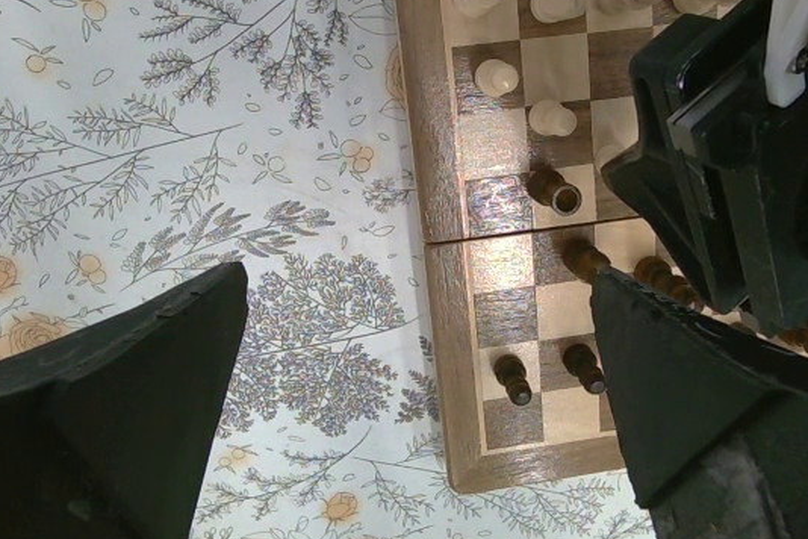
**In normalised coordinates running from -1 at the left edge to +1 at the right edge, is the pale pawn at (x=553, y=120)'s horizontal coordinate positive or negative?**
positive

**To get the pale pawn more centred, should the arm rotate the camera a bit right?**
yes

